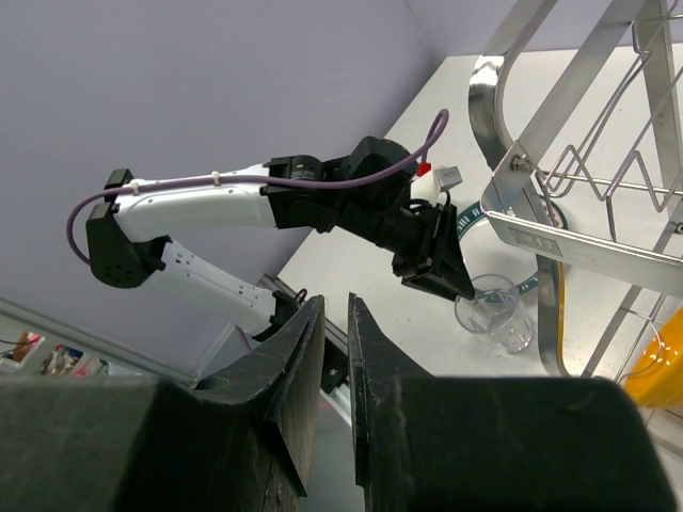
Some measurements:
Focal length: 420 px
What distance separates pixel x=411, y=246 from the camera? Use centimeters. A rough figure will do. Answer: 52 centimeters
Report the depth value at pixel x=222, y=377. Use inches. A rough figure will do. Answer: 3 inches
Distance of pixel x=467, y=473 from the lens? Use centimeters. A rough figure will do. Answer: 3 centimeters
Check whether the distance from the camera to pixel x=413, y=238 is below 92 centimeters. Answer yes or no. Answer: Yes
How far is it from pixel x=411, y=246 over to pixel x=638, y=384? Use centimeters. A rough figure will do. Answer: 28 centimeters
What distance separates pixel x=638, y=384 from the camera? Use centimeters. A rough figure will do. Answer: 42 centimeters
